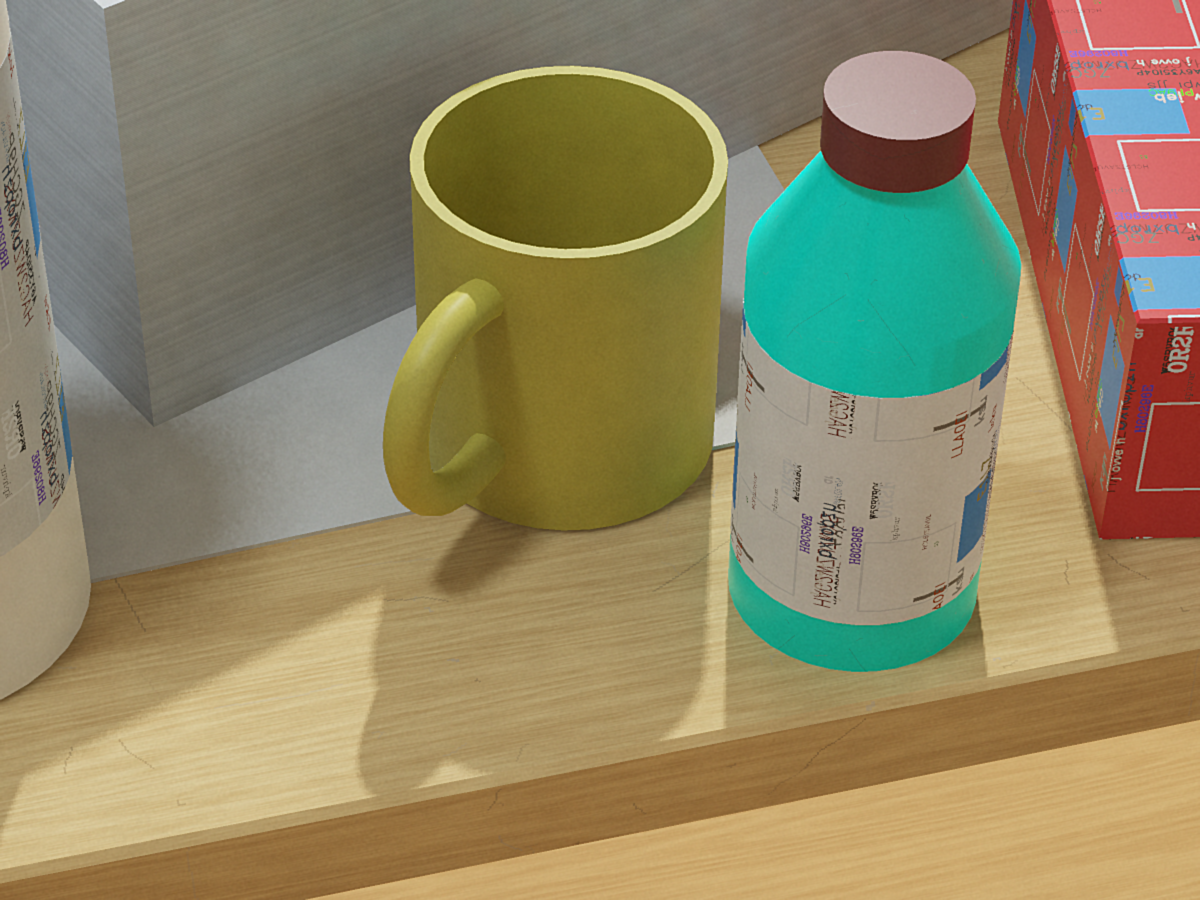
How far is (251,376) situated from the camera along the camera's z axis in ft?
2.378

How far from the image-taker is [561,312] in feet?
2.113

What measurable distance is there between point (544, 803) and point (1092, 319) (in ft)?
0.566

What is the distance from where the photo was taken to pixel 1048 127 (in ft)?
2.423

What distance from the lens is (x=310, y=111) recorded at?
0.687 meters

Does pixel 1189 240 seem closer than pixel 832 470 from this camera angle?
No

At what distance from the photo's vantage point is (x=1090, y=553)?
68.7 cm

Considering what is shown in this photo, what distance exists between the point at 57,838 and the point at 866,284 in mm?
204

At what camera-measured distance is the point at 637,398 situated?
66.6 centimetres

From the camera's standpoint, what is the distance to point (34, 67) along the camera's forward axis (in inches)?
26.72

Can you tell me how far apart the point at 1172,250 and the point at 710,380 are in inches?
4.29

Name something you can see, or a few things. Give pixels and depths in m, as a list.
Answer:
- bottle [872,378]: 0.600 m

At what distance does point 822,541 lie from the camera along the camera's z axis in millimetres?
634

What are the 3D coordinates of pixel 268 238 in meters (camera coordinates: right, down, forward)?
(-0.078, -0.050, 0.702)

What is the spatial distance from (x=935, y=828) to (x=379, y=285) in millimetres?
880

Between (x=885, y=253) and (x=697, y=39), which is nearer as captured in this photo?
(x=885, y=253)

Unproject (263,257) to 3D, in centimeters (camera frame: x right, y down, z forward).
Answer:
(-8.0, -4.6, 70.4)

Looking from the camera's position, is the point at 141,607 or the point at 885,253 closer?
the point at 885,253
